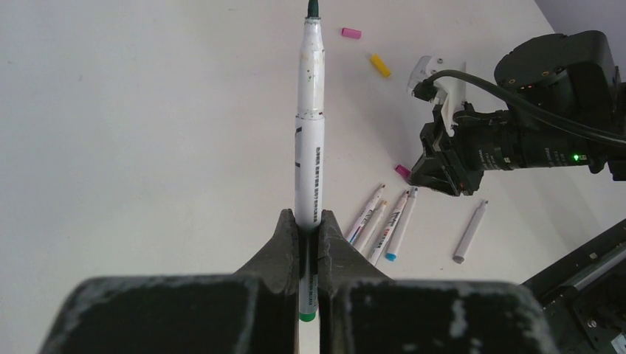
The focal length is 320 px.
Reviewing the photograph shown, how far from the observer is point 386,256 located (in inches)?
15.93

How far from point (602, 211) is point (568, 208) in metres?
0.078

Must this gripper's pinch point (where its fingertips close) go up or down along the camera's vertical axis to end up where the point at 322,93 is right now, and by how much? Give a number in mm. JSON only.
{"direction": "up", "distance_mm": 45}

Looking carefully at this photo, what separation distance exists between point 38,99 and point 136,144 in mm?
116

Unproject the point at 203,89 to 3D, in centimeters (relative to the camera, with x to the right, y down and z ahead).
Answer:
(-14.5, -11.6, 41.2)

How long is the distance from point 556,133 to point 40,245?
496 mm

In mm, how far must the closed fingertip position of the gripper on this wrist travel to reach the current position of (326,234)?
42

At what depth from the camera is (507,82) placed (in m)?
0.250

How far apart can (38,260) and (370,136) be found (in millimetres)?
409

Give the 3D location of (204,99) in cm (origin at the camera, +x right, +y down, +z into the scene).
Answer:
(-14.3, -10.1, 40.8)

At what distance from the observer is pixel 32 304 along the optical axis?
297 millimetres

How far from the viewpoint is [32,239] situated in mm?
313

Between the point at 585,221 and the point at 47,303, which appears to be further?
the point at 585,221

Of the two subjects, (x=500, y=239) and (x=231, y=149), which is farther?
(x=500, y=239)

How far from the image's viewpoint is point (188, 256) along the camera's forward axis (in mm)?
346

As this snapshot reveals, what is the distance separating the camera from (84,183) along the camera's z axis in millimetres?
341

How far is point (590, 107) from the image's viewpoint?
0.781 feet

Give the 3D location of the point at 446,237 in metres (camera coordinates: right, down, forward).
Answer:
(0.184, 0.082, 0.441)

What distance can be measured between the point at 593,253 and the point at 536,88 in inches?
17.09

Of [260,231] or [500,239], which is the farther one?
[500,239]

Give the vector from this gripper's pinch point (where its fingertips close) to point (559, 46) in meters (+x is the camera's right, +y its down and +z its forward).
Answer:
(0.185, -0.117, 0.086)

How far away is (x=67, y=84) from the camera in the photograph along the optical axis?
1.208 ft

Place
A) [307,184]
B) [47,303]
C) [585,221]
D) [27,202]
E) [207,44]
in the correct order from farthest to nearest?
[585,221] → [207,44] → [27,202] → [47,303] → [307,184]

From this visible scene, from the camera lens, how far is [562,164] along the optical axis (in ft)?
0.922

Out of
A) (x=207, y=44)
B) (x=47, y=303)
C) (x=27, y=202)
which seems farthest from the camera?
(x=207, y=44)

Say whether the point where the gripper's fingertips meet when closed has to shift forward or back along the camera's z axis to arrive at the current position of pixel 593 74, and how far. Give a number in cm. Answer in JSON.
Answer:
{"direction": "forward", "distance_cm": 7.0}

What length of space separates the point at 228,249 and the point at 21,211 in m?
0.208
